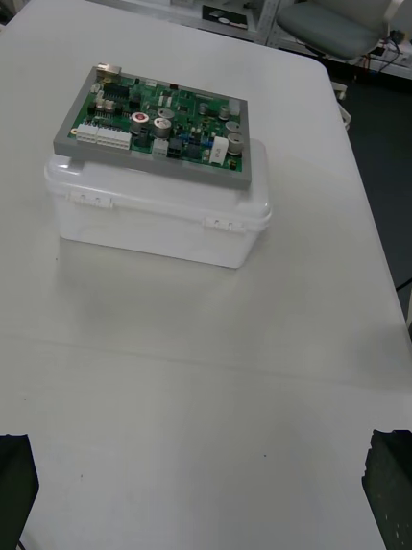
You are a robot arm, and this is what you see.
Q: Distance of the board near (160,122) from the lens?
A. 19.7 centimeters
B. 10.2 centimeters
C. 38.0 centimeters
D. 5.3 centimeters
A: C
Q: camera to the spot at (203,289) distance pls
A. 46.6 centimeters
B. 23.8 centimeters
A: A
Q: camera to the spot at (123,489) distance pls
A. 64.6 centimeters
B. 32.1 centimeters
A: B
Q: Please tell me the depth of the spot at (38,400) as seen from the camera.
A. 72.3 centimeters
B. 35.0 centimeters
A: B
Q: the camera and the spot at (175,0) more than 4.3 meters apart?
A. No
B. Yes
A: A
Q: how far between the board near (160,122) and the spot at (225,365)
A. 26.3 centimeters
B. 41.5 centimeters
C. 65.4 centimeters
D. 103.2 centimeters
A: A
